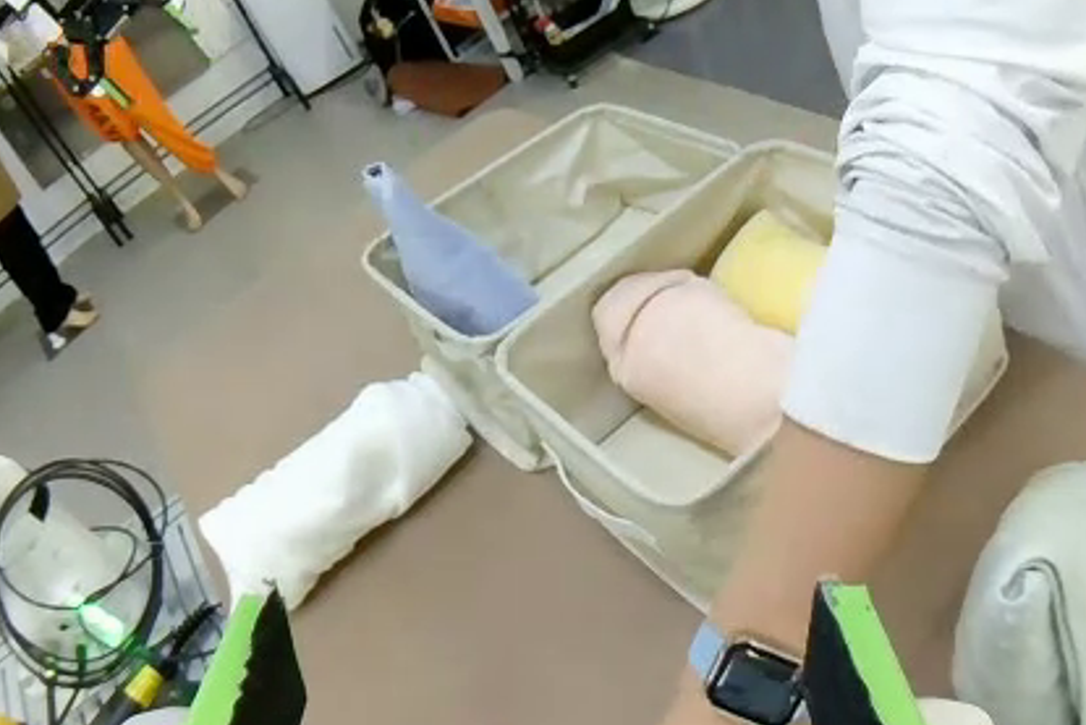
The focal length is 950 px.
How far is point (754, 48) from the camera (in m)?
2.937
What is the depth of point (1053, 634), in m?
0.407
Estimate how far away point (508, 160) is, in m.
0.857
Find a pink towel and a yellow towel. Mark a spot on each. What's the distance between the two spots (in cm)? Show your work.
Pink towel: at (684, 349), depth ~ 64.5 cm
Yellow towel: at (765, 268), depth ~ 66.0 cm
Gap across the image ~ 8.3 cm
Depth gap = 66.0 - 64.5 = 1.5 cm
Distance = sqrt(gap across the image**2 + depth gap**2) = sqrt(8.3**2 + 1.5**2) = 8.4 cm
